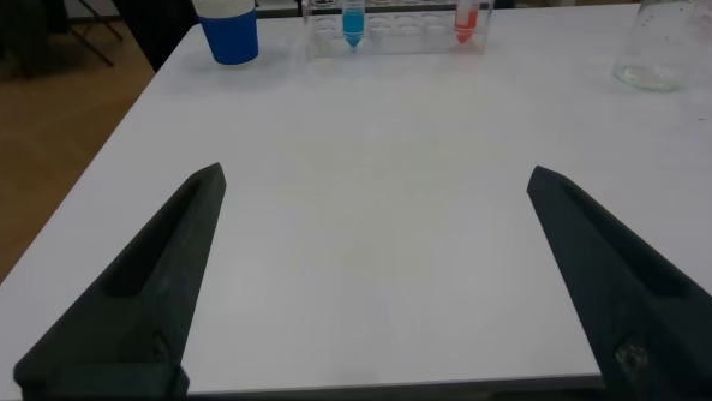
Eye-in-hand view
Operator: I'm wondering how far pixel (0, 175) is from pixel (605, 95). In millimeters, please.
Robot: 1941
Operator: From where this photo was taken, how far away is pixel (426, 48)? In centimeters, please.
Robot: 51.9
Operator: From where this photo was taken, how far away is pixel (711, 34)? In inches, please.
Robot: 15.6
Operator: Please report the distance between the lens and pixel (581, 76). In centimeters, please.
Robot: 46.7
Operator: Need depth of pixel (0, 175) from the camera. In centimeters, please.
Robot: 144.7
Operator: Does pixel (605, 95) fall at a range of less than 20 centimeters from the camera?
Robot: nope
